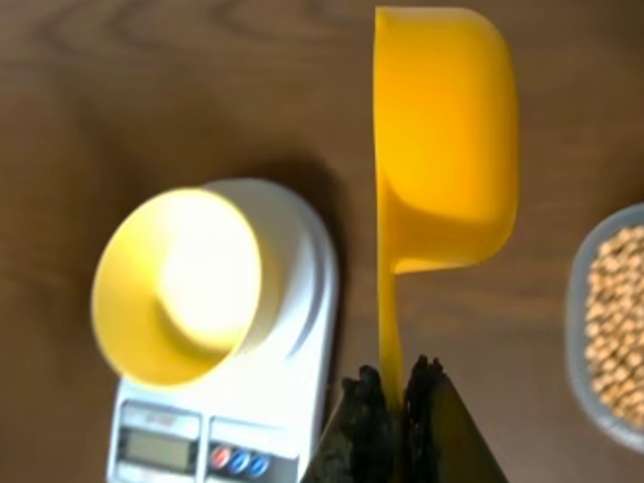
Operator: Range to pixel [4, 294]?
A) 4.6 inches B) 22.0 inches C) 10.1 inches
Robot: B) 22.0 inches
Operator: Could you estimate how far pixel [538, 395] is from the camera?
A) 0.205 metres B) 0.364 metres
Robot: B) 0.364 metres
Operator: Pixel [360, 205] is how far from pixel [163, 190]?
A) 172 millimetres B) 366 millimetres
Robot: A) 172 millimetres
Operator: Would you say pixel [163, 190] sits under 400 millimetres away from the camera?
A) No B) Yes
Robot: A) No
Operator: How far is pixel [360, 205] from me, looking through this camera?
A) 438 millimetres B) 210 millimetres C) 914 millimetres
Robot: A) 438 millimetres
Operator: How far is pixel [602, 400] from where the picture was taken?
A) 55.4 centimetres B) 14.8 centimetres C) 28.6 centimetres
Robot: C) 28.6 centimetres
